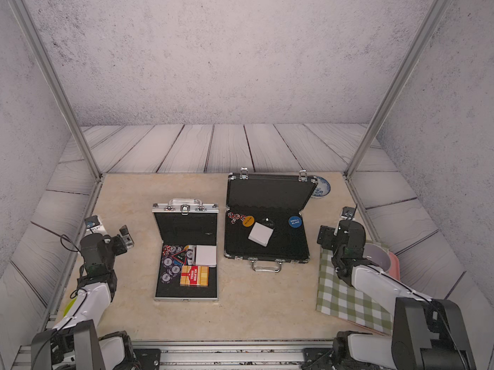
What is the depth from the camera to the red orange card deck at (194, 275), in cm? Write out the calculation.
Opposite edges: (180, 275), (208, 275)
Physical span ≈ 9.4 cm
Span in pixels = 208 - 180 = 28 px
Focal length ≈ 270 px
Depth = focal length * physical span / span in pixels = 270 * 9.4 / 28 = 90.6 cm
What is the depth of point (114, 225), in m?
1.058
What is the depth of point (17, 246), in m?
0.755
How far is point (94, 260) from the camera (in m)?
0.663
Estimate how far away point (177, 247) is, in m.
0.966
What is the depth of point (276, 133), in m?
1.115
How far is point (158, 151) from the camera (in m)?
1.182
